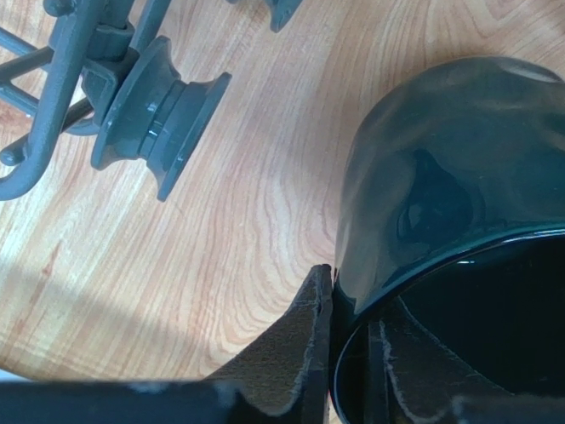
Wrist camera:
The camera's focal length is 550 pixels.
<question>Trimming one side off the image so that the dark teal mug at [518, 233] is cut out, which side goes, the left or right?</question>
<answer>right</answer>
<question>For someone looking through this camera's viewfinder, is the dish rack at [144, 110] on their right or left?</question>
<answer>left</answer>
